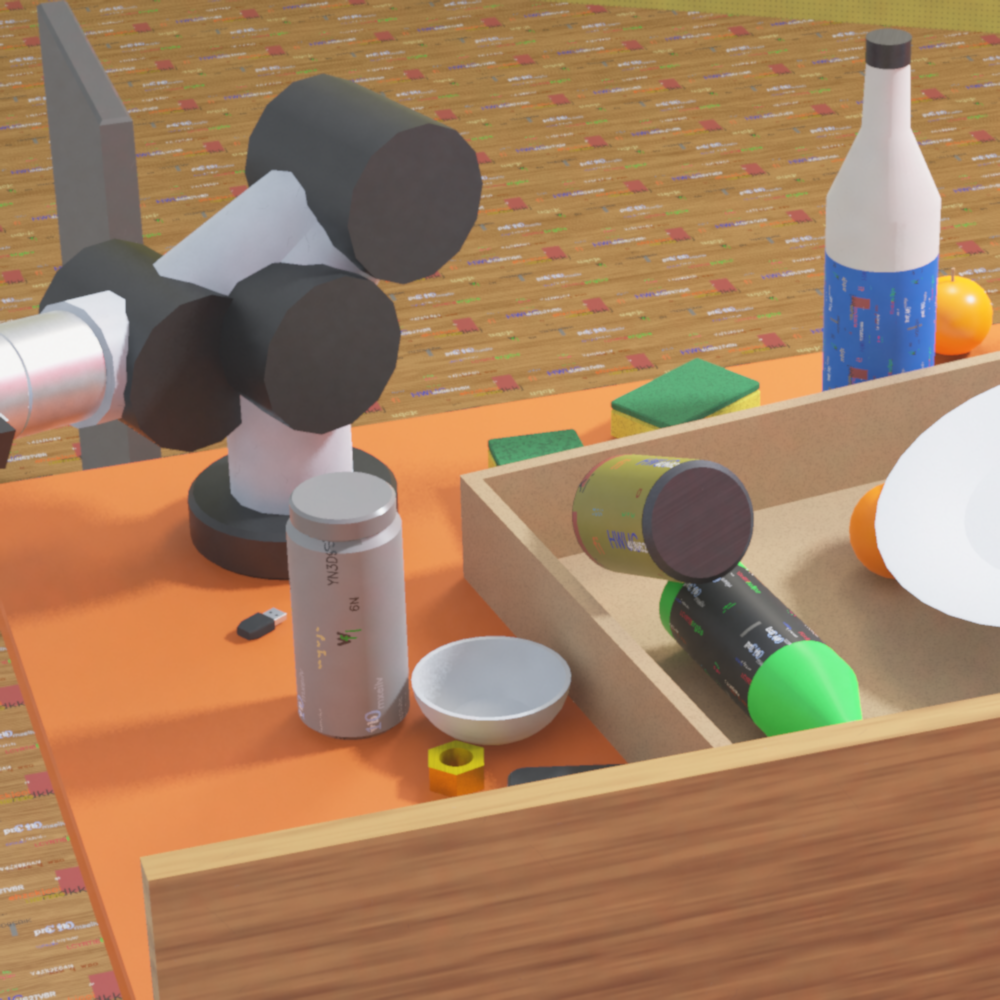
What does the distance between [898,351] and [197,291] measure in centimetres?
47.8

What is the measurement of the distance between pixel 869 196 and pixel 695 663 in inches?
13.78

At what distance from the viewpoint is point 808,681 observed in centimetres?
188.6

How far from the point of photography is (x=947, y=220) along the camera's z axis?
4448 mm

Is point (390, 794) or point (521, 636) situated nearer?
point (390, 794)

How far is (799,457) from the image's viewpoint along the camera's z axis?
7.148ft

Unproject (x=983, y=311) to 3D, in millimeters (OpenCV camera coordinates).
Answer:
(351, -137, 2363)

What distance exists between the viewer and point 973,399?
6.949 ft

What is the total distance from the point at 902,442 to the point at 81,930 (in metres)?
1.167

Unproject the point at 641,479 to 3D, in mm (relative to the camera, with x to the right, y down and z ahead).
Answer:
(84, -12, 1941)

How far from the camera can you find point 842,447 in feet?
7.185

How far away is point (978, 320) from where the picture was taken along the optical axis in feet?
7.744

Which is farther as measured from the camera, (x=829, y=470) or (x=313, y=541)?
(x=829, y=470)

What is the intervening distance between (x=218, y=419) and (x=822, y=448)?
1.337 feet

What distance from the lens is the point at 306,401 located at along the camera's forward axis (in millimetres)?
2068

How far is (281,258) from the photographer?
6.793ft

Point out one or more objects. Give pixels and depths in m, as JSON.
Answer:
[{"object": "jar", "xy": [348, 605], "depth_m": 1.901}, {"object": "USB stick", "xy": [260, 624], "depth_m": 2.058}]

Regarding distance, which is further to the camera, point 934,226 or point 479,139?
point 479,139
